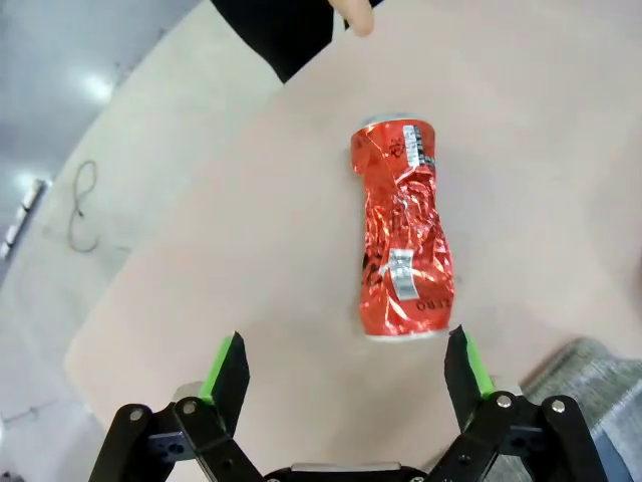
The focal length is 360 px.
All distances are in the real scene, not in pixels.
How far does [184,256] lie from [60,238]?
156.3cm

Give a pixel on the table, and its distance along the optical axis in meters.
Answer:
[232, 291], 0.253 meters

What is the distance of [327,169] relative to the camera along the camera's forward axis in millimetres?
245

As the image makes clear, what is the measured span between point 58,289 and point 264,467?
1.608m

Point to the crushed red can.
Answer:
(403, 232)

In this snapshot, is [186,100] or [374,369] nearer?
[374,369]

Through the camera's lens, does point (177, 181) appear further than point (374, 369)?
Yes

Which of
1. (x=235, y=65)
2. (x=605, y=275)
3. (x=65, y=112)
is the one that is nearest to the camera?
(x=605, y=275)

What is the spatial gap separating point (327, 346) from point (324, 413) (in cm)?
5.0

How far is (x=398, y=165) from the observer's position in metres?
0.189

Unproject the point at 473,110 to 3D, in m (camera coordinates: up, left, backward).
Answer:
(0.096, -0.106, -0.230)

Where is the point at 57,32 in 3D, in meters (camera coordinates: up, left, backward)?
(0.970, 1.206, -1.108)

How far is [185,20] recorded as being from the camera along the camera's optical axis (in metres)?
1.326

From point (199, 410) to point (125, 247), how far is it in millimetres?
1410

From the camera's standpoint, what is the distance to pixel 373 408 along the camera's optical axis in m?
0.234

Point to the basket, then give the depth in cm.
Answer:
(590, 370), 16.8 cm

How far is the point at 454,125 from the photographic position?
0.761 ft

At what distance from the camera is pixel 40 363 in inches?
53.53

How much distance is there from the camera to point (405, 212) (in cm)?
19.3

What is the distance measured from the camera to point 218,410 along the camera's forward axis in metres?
0.101
